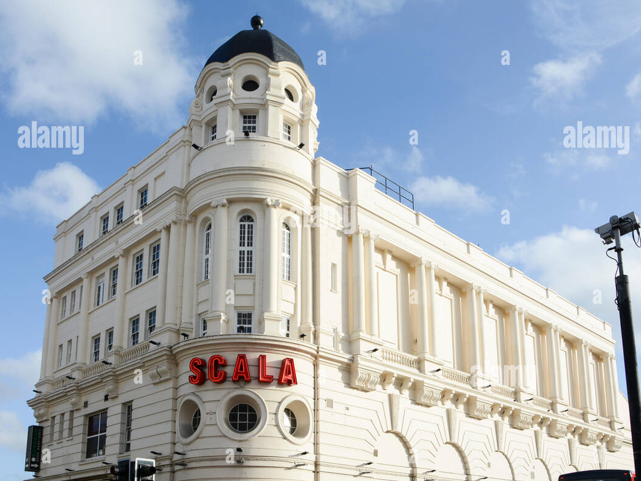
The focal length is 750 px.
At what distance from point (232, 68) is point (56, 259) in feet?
67.4

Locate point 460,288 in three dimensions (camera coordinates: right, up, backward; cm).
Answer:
(881, -305, -4752)

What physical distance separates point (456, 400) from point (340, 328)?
30.8 feet

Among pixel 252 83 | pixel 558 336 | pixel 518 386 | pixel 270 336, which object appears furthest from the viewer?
pixel 558 336

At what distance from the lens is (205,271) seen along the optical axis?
36130mm

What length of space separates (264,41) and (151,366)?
17562 millimetres

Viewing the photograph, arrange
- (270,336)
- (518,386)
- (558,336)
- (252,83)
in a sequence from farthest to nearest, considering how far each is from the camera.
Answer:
(558,336) > (518,386) > (252,83) > (270,336)

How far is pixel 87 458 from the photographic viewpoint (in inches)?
1568

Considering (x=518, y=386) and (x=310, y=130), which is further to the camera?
(x=518, y=386)

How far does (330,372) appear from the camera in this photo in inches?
1376

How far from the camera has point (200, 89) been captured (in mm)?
40332

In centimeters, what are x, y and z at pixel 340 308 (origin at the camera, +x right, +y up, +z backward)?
(98, -339, -3760)

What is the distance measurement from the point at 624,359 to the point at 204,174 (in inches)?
968

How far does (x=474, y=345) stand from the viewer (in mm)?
45458

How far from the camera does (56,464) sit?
4248 cm

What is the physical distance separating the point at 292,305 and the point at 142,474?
754 inches

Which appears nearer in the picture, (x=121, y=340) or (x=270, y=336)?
(x=270, y=336)

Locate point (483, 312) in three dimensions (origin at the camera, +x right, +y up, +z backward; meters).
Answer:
(10.58, -4.68, -48.75)

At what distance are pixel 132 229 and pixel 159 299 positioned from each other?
20.7 feet

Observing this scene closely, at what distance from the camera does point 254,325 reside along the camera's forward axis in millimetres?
33886

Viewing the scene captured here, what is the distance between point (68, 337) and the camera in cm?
4637

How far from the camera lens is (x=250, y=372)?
105 feet

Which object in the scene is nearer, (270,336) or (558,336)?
(270,336)
